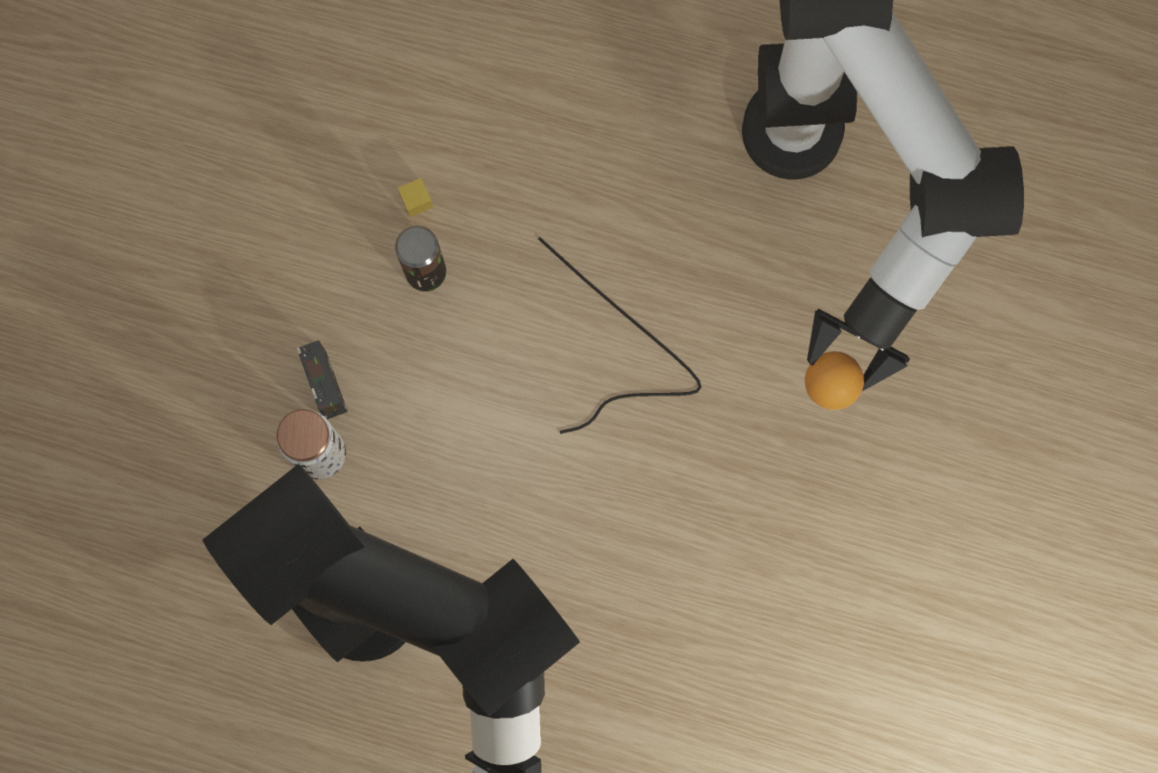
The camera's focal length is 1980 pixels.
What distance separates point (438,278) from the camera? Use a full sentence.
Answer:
The camera depth at point (438,278) is 2.49m.
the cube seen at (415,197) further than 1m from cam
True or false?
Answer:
True.
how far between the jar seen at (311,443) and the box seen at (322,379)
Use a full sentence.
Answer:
The segment joining the jar seen at (311,443) and the box seen at (322,379) has a length of 0.12m.
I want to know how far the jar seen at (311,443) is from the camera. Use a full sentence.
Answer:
From where the picture was taken, the jar seen at (311,443) is about 2.35m away.
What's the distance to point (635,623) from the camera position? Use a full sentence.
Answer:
From the viewpoint of this photo, point (635,623) is 2.45m away.
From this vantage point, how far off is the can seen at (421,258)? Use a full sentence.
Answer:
From the lens, the can seen at (421,258) is about 2.40m away.
